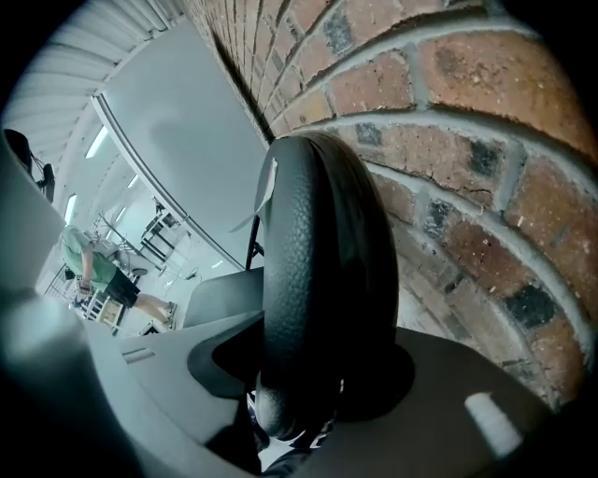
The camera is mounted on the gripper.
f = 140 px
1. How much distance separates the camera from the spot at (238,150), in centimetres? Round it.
50 cm
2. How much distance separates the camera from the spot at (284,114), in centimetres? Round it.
28 cm
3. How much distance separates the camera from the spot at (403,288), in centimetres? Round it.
21 cm
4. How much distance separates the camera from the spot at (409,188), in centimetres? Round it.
11 cm
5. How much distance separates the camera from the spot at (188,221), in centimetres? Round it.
60 cm
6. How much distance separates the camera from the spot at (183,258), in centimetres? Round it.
218 cm
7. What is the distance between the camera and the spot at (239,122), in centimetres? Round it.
44 cm
